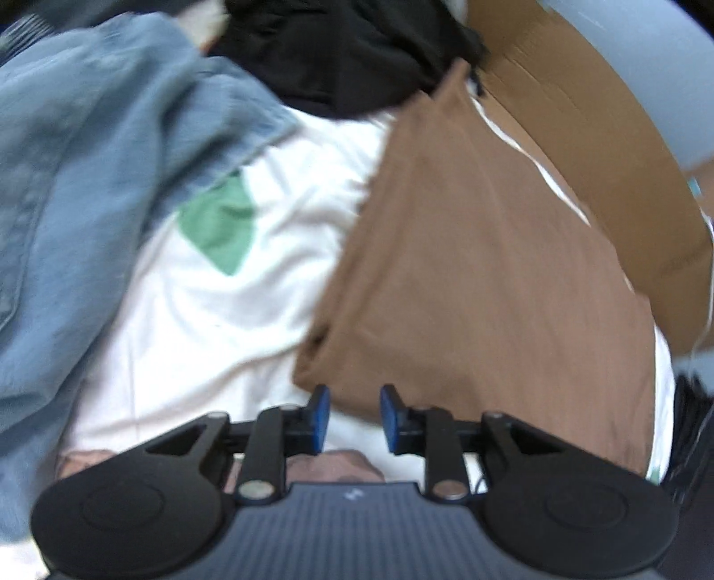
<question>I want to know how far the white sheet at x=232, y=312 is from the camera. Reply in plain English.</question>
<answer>159 mm from the camera.</answer>
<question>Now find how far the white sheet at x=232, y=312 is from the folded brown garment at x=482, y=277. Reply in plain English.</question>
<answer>I get 189 mm.</answer>
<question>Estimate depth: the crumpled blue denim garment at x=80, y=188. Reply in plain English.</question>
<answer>103 mm from the camera.</answer>
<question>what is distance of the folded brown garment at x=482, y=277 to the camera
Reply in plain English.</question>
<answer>249 mm, roughly.</answer>
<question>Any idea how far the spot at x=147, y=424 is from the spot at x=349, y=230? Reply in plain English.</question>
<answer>Best guess: 160 mm.</answer>
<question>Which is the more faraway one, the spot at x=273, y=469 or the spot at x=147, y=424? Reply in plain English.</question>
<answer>The spot at x=147, y=424 sits farther back.</answer>
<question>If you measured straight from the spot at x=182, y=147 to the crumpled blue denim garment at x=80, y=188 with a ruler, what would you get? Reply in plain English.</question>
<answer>61 mm</answer>
